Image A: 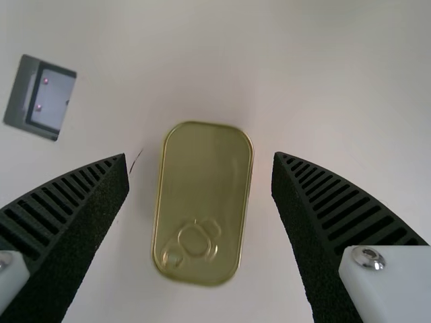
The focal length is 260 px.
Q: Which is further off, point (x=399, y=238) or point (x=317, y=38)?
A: point (x=317, y=38)
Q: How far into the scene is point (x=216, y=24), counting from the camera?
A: around 20.1 centimetres
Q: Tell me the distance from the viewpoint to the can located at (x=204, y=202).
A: around 20.5 centimetres
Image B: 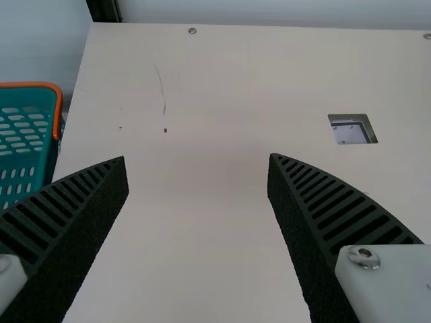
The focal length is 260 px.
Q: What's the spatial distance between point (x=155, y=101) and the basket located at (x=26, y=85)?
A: around 21.7 centimetres
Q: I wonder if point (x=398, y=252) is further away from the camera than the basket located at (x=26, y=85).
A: no
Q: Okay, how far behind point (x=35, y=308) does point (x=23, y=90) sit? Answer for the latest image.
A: around 33.4 centimetres
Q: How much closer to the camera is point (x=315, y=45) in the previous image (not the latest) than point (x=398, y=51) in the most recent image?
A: 25.5 centimetres
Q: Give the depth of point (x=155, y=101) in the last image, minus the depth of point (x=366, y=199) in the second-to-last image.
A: 26.4 centimetres
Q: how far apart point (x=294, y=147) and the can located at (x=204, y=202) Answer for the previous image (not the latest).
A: around 8.1 centimetres
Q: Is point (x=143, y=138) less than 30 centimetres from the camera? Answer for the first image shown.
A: yes
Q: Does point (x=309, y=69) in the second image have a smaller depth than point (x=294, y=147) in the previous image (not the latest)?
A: no
